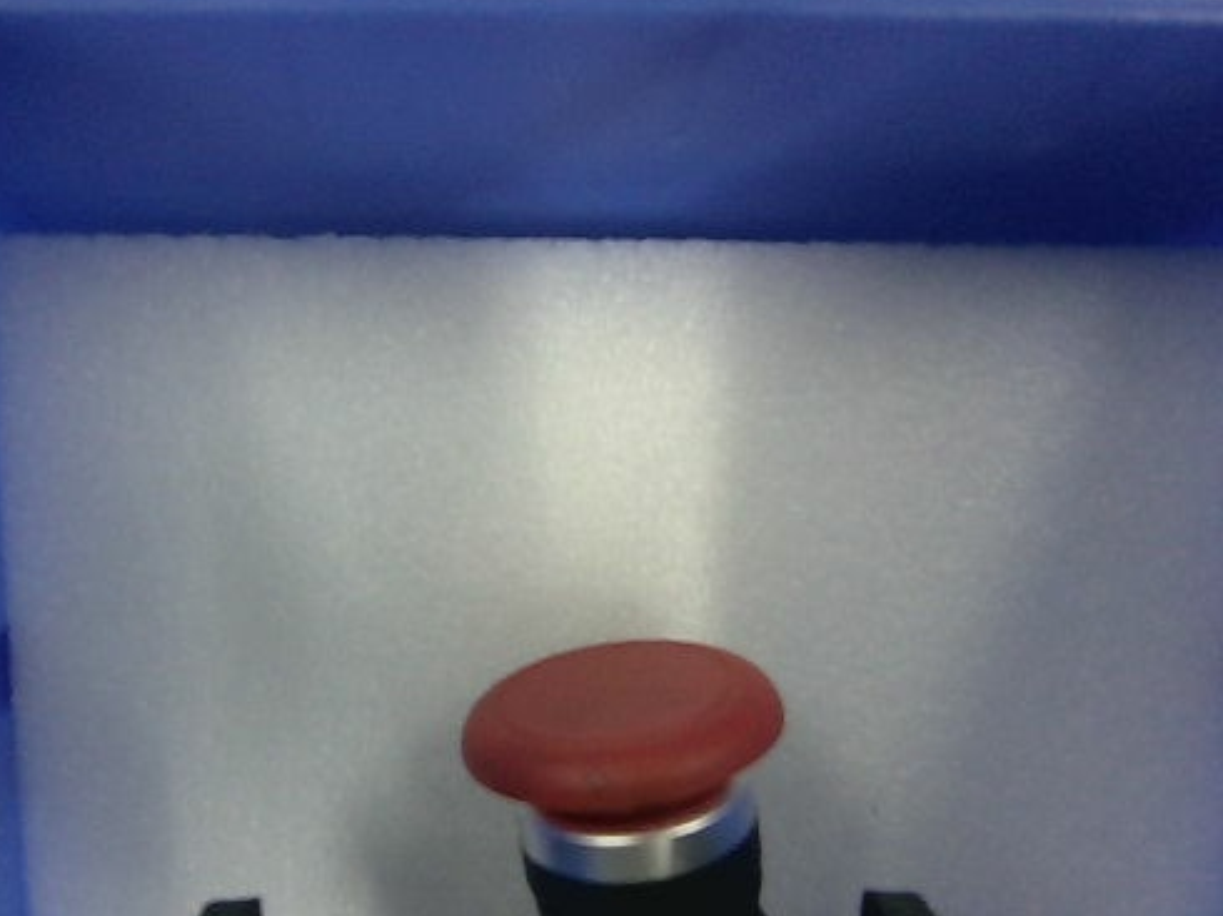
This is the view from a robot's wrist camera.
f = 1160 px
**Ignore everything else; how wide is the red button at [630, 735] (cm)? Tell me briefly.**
Width-wise, the red button at [630, 735] comes in at 3.8 cm.

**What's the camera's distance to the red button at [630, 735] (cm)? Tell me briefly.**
From the viewpoint of this photo, the red button at [630, 735] is 13.5 cm away.

